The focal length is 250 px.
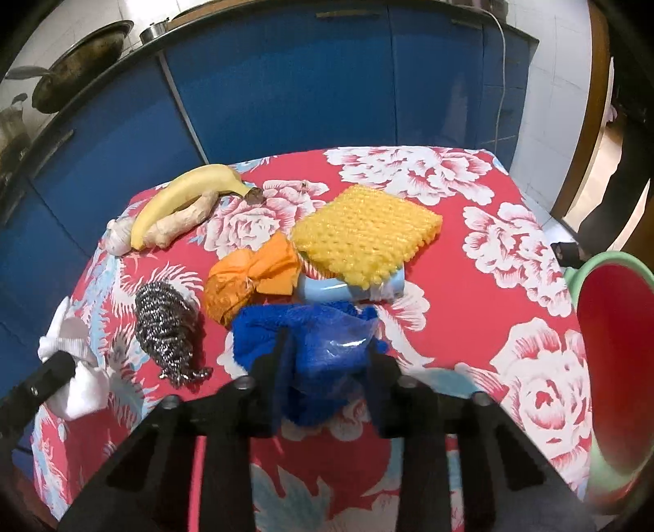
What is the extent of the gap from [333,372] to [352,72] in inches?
21.92

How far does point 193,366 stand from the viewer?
0.139 metres

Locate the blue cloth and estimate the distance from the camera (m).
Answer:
[310, 347], 0.103 m

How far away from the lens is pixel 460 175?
0.684ft

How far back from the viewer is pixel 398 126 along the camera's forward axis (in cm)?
55.2

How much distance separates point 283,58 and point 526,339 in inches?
20.91

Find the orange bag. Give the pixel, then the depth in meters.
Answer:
(250,278), 0.144 meters

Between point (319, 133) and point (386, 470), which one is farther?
point (319, 133)

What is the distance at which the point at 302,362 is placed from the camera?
0.100 m

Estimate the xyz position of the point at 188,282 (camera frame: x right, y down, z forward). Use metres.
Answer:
(-0.112, 0.009, 0.184)

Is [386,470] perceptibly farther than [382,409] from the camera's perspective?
Yes

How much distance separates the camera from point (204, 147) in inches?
16.06

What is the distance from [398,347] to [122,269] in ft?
0.951

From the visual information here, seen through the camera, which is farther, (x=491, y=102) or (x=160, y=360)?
(x=491, y=102)

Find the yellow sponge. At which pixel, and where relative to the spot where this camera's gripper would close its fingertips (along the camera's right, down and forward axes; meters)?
[363,228], offset (0.022, -0.062, 0.019)

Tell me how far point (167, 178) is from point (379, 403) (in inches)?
20.95

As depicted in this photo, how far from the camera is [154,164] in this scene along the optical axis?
1.239ft

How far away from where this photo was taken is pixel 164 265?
0.204m

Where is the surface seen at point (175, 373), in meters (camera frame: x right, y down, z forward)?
(-0.087, 0.059, 0.118)

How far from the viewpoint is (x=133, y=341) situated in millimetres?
159

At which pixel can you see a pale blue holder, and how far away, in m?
[327, 287], 0.138 m
